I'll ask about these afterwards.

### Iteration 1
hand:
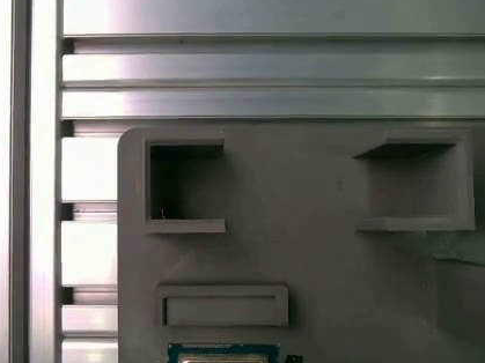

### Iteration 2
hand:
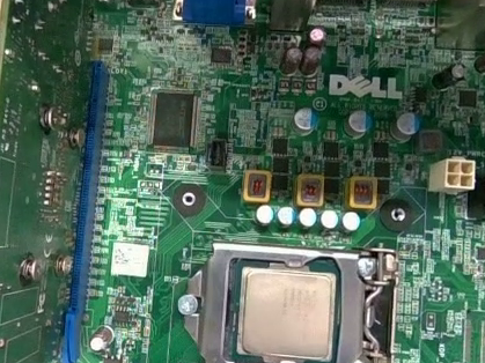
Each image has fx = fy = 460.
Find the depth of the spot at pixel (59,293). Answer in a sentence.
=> In camera coordinates, the spot at pixel (59,293) has a depth of 14 cm.
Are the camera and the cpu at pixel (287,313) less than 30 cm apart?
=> Yes.
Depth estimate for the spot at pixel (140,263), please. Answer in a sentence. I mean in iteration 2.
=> The distance from the camera to the spot at pixel (140,263) comes out to 16 cm.
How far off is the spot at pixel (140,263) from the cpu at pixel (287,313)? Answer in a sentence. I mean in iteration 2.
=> distance from the cpu at pixel (287,313) to the spot at pixel (140,263) is roughly 5 cm
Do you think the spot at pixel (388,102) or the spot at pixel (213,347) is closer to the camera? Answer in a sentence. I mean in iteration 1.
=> Depth-wise, of the spot at pixel (388,102) and the spot at pixel (213,347), the nearer is the spot at pixel (213,347).
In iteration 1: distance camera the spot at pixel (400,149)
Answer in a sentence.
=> From the lens, the spot at pixel (400,149) is about 20 cm away.
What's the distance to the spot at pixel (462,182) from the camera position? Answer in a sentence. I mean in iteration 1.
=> The spot at pixel (462,182) has a depth from the camera of 18 cm.
